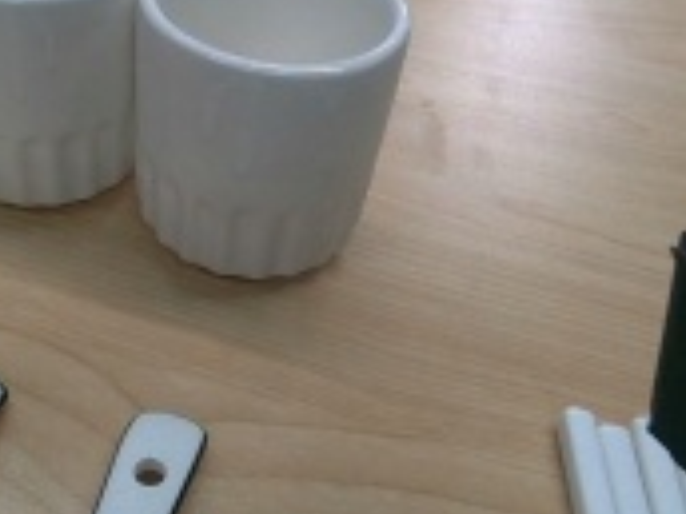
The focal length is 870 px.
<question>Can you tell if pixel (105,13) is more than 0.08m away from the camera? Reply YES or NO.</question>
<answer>YES</answer>
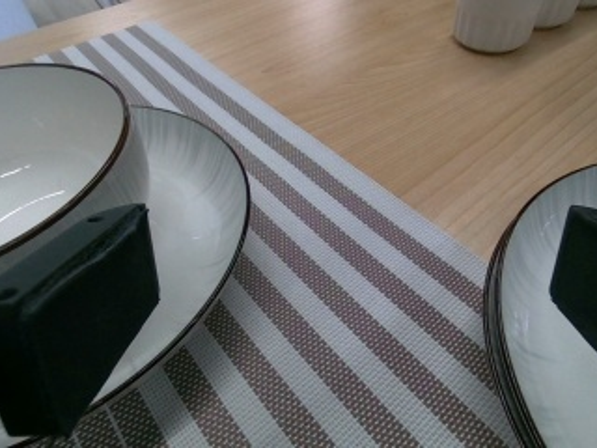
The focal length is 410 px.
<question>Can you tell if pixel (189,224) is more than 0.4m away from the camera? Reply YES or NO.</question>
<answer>NO</answer>
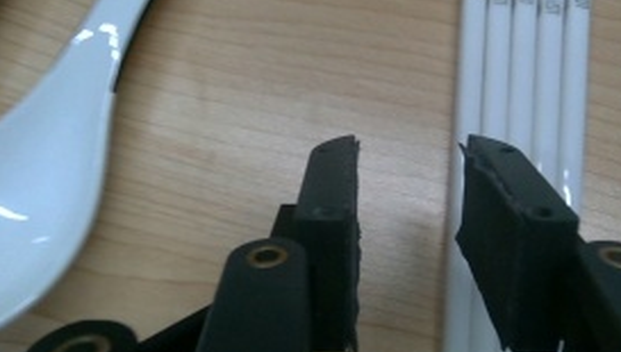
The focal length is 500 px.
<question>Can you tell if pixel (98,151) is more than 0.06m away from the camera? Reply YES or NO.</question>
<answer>YES</answer>
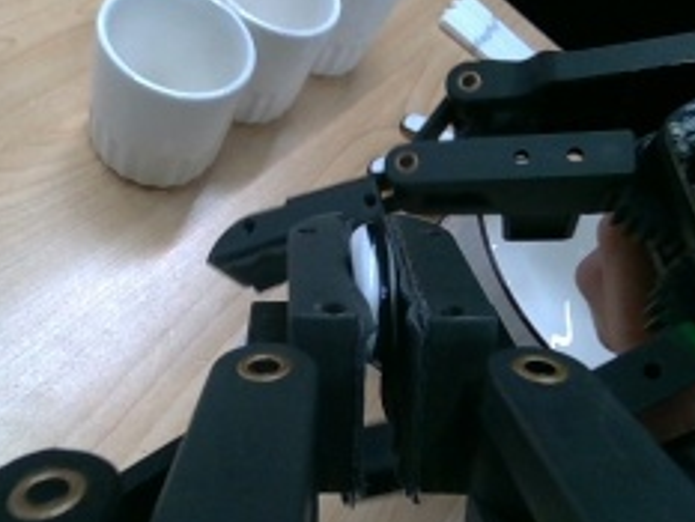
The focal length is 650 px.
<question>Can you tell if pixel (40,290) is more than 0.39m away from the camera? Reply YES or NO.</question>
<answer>NO</answer>
